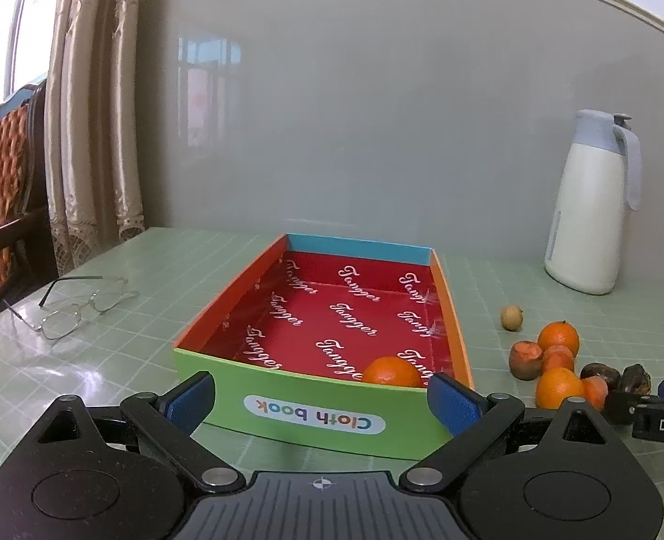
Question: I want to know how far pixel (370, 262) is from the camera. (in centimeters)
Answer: 39.6 centimeters.

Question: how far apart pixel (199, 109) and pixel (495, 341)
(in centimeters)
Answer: 63.6 centimeters.

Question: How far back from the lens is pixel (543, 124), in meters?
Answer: 0.475 meters.

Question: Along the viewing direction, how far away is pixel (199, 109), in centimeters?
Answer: 59.7 centimeters.

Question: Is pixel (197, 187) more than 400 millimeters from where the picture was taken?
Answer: Yep.

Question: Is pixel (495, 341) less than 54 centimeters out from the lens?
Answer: Yep.

